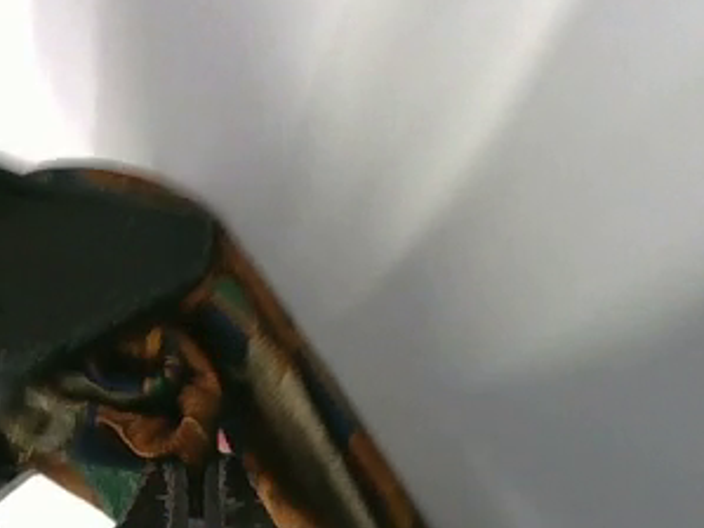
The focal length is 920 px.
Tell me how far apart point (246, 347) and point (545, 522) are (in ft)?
0.19

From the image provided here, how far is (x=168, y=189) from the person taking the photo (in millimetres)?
173

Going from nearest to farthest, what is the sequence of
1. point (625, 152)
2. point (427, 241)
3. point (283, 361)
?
point (625, 152), point (427, 241), point (283, 361)

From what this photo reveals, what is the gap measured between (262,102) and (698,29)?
0.241 ft

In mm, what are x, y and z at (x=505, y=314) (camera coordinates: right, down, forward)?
(18, 6, 119)

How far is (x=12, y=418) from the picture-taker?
0.504 feet

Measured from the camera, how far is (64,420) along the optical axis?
0.491ft

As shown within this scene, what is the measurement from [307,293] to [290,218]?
0.01 metres

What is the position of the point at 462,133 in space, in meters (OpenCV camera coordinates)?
(0.013, -0.016, 0.118)

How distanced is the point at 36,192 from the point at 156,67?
0.04 metres

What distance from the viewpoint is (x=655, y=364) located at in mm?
103

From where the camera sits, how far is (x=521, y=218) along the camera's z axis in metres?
0.11

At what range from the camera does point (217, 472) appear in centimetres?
12.9

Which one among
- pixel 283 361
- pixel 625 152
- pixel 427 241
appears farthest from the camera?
pixel 283 361

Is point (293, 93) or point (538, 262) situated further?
point (293, 93)

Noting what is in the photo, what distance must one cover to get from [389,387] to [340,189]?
0.100 feet

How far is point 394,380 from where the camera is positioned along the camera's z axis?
0.456ft

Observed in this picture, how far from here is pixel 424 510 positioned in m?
0.14

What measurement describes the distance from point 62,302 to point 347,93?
0.05 meters

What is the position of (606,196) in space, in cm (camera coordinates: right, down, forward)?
(2.6, -0.7, 10.4)

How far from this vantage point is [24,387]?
13.6 cm

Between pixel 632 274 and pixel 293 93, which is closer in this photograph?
pixel 632 274

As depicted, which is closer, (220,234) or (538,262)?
(538,262)
